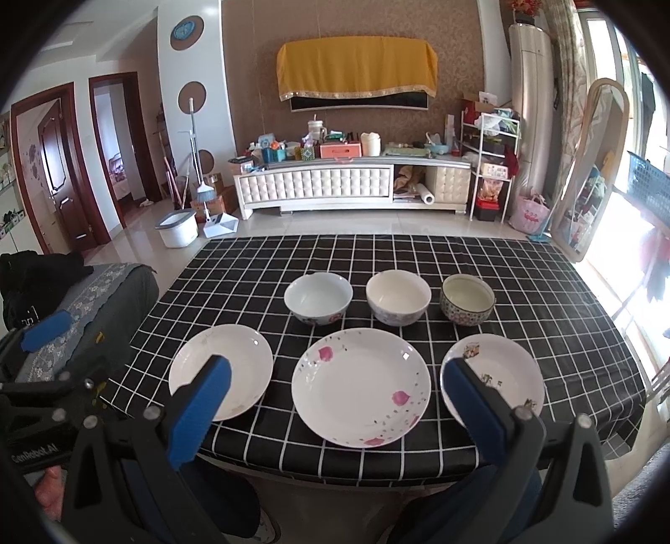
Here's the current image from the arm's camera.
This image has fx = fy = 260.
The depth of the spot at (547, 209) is 1.37 meters.
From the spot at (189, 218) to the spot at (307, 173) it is 0.92 meters.
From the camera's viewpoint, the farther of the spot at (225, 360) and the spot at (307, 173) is the spot at (307, 173).
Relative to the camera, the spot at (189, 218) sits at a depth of 1.60 meters.
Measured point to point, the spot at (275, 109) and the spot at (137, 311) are 1.83 meters apart.
